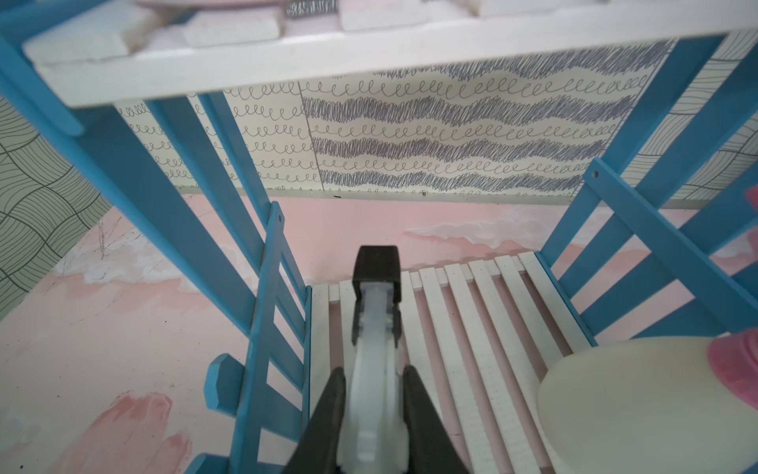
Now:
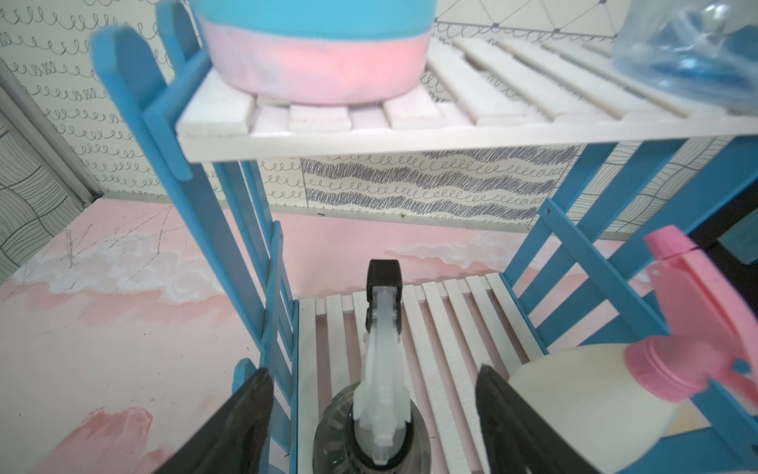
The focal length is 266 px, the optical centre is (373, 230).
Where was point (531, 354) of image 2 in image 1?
[575, 345]
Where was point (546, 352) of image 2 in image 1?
[594, 343]
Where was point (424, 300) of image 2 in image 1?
[447, 284]
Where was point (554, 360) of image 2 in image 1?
[605, 355]
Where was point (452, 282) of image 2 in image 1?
[479, 263]
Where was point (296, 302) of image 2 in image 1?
[309, 288]
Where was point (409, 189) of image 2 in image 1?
[430, 163]
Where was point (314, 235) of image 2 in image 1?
[329, 218]
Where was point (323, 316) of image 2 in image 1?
[337, 303]
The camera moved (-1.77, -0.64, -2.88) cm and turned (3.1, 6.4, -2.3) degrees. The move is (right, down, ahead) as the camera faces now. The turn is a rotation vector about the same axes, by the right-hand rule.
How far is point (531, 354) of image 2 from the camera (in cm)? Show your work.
Match in image 1: (575, 345)
Lens distortion: small, but non-square pixels can throw off triangulation
Depth by eye ~ 30.2 cm
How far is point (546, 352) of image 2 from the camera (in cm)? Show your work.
Match in image 1: (594, 343)
Lens distortion: small, but non-square pixels can throw off triangulation
Depth by eye ~ 30.3 cm
